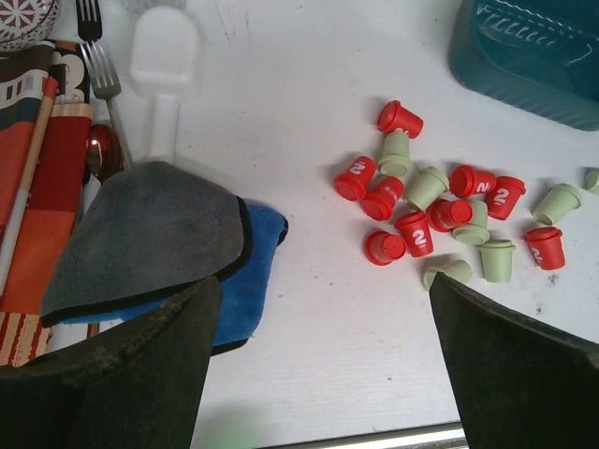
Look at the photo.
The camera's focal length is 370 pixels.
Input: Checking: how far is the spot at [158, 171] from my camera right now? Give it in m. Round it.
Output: roughly 0.34 metres
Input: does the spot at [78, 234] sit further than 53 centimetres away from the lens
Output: no
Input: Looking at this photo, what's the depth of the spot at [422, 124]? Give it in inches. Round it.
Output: roughly 16 inches
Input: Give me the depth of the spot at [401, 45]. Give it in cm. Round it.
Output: roughly 44 centimetres
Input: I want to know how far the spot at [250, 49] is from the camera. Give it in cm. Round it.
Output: roughly 41 centimetres
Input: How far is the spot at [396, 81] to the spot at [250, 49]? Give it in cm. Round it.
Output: roughly 17 centimetres
